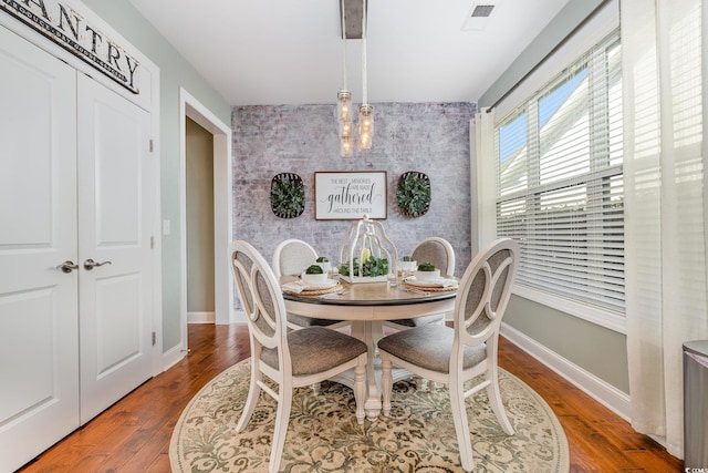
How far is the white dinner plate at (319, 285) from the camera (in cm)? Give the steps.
Edges: (300, 284), (339, 281)
True size ≈ 20.5 cm
Size in pixels = √((339 − 300)² + (284 − 281)²) = 39 px
Focal length ≈ 310 px
Depth = focal length × true size ÷ size in pixels = 310 × 20.5 ÷ 39 = 162.9 cm
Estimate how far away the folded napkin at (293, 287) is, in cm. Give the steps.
Edges: (281, 287), (305, 287)
True size ≈ 12.8 cm
Size in pixels = 305 − 281 = 24 px
Depth = focal length × true size ÷ size in pixels = 310 × 12.8 ÷ 24 = 165.3 cm
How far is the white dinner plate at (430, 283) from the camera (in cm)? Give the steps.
Edges: (403, 282), (458, 283)
True size ≈ 29.3 cm
Size in pixels = √((458 − 403)² + (283 − 282)²) = 55 px
Depth = focal length × true size ÷ size in pixels = 310 × 29.3 ÷ 55 = 165.1 cm
